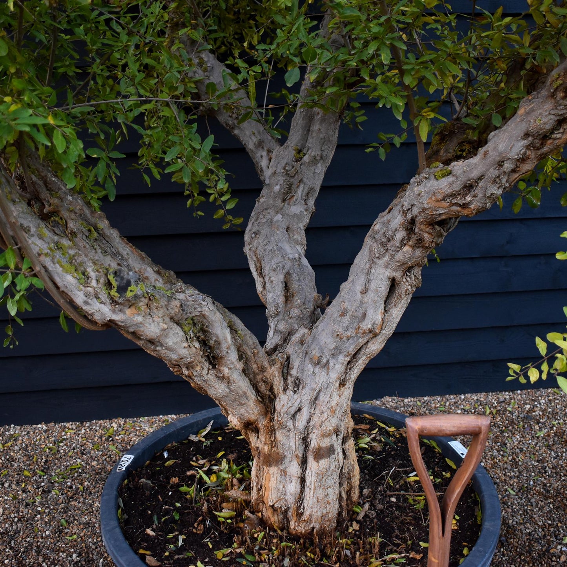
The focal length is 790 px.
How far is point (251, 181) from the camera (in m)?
1.86
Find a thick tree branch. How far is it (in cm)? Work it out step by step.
Position in the image: (292, 215)
Edges: (271, 351), (328, 13)
Apparent span = √((328 - 271)² + (351 - 13)²) = 343 px
Physical span ≈ 61.1 cm
Depth = focal length × physical span / apparent span = 790 × 61.1 / 343 = 140.7 cm
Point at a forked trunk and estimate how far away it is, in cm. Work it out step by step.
Position in the image: (306, 464)
Edges: (299, 536), (316, 394)
Apparent span = √((316 - 299)² + (536 - 394)²) = 143 px
Physical span ≈ 23.7 cm
Depth = focal length × physical span / apparent span = 790 × 23.7 / 143 = 130.9 cm
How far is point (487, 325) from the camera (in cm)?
205.7
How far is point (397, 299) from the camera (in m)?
1.25
